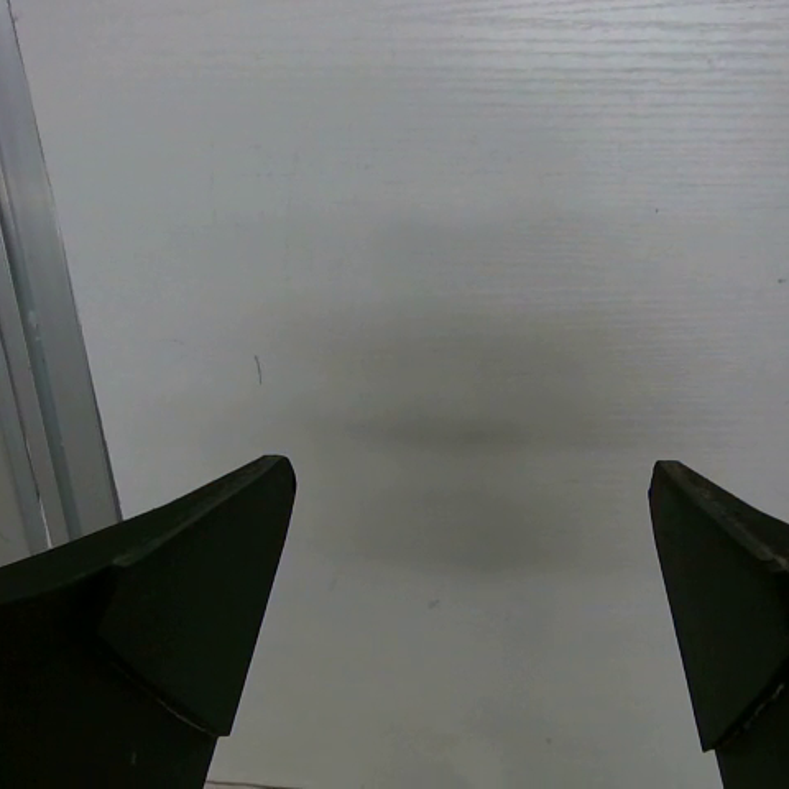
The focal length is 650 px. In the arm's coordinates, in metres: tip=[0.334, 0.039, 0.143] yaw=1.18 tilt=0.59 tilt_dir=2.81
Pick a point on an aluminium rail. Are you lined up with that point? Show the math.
Aluminium rail: at (43, 327)
Going straight down, the gripper lands at: (491, 348)
Offset right in the picture ~ -0.211 m
Offset up in the picture ~ 0.004 m
Picture right, in the arm's axes = (cos(yaw), sin(yaw)) = (cos(1.18), sin(1.18)) = (0.381, 0.925)
Picture up, in the arm's axes = (-sin(yaw), cos(yaw)) = (-0.925, 0.381)
Move = offset right * picture right + offset up * picture up = -0.211 * (0.381, 0.925) + 0.004 * (-0.925, 0.381) = (-0.084, -0.194) m
New position = tip + move = (0.334, 0.039) + (-0.084, -0.194) = (0.250, -0.155) m
Length of the move = sqrt((-0.084)**2 + (-0.194)**2) = 0.211 m
Lined up (within 0.02 m)? 0.211 >= 0.02, so no
